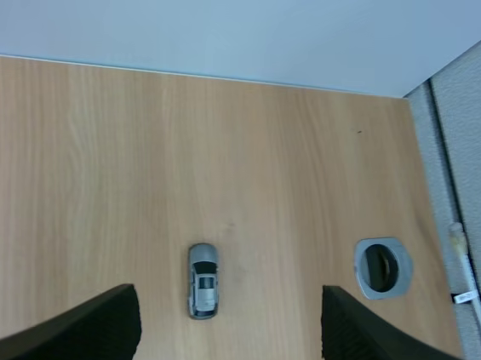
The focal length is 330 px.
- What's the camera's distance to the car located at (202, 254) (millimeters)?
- That's 300 mm.
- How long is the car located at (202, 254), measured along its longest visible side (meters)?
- 0.066 m, roughly.
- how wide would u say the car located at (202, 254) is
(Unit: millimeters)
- Maybe 24 mm.
